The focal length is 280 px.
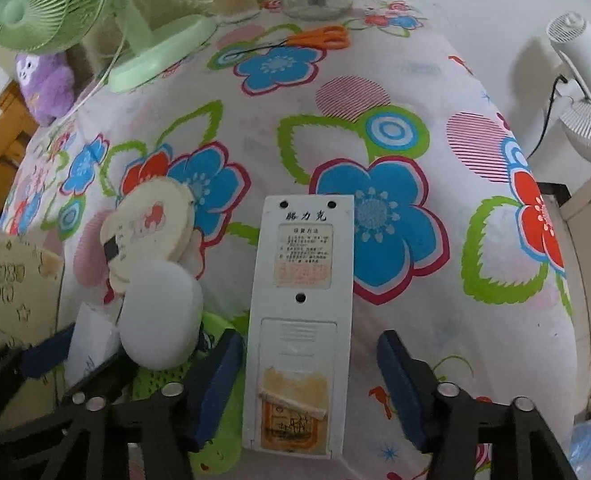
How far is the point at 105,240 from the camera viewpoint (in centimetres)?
16.4

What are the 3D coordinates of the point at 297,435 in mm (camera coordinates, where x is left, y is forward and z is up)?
(0, 91, -79)

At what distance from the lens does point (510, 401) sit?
0.09 metres

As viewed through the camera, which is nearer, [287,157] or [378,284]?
[378,284]

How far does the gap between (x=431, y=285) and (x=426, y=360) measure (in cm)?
3.7

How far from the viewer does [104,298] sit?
156 millimetres

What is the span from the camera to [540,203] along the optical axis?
0.412 ft

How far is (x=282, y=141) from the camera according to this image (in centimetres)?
17.2

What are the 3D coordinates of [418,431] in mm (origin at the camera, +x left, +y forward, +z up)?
(-34, 58, -53)

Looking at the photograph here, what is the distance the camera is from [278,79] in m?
0.20

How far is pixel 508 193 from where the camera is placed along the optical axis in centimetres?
13.2

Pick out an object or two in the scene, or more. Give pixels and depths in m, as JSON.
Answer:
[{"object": "long white remote", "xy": [301, 317], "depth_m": 0.109}]

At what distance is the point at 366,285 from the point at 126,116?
290mm

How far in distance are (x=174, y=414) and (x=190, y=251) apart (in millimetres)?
105

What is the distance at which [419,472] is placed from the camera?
0.09 metres

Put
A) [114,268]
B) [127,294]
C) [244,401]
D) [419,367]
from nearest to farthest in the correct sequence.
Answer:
[419,367]
[244,401]
[127,294]
[114,268]

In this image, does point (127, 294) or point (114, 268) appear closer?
point (127, 294)

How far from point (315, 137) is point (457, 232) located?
0.10 m
